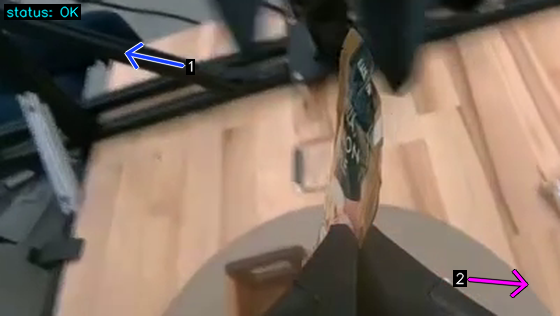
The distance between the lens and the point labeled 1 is 20.9 inches.
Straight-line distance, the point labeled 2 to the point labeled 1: 18.5 inches.
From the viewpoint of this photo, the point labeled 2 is 13.8 inches away.
